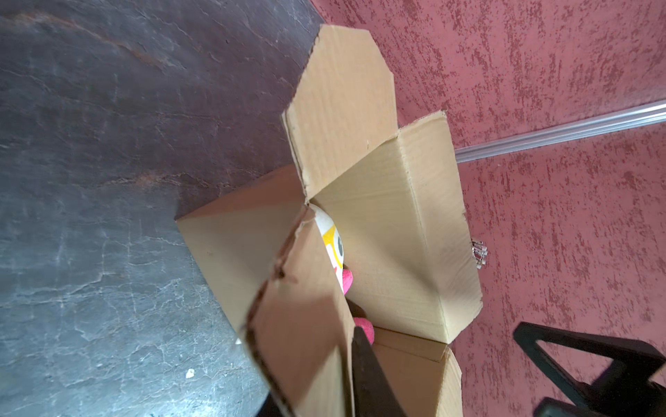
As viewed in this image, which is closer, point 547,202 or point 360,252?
point 360,252

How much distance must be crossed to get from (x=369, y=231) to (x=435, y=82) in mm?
455

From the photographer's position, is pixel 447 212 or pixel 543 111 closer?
pixel 447 212

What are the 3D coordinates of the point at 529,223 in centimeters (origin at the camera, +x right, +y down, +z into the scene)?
(54.4, 4.2, 64.1)

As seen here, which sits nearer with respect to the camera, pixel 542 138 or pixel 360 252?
pixel 360 252

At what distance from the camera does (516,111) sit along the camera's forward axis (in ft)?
1.962

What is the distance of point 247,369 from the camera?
0.817ft

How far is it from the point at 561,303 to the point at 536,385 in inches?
7.47

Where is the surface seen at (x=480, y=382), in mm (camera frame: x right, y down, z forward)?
(396, 431, 615)

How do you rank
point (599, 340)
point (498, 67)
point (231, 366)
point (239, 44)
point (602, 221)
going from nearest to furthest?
point (599, 340) < point (231, 366) < point (239, 44) < point (498, 67) < point (602, 221)

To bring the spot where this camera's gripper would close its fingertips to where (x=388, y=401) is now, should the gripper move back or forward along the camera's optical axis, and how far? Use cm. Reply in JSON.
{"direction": "back", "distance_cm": 3.3}

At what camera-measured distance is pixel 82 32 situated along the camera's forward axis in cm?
17.4

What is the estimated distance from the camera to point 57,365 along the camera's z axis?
5.97 inches

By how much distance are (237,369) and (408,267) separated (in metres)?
0.202

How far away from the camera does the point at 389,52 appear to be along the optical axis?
0.486 m

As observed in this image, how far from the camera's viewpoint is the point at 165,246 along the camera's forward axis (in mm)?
203

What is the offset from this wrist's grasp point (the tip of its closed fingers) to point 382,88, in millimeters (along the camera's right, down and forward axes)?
(34, -123, 58)

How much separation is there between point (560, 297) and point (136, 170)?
2.755 feet

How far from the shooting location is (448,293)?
9.86 inches

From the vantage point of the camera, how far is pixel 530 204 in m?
0.650

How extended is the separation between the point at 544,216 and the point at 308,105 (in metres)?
0.788

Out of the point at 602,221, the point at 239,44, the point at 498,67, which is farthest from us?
the point at 602,221

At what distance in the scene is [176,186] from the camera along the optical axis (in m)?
0.213

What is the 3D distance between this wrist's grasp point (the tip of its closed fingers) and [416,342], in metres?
0.238

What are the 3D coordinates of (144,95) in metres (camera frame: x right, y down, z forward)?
(-0.160, -0.089, 0.201)

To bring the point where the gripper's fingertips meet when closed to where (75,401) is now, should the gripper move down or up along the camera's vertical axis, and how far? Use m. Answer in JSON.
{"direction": "down", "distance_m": 0.071}

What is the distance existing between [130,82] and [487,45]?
1.845 feet
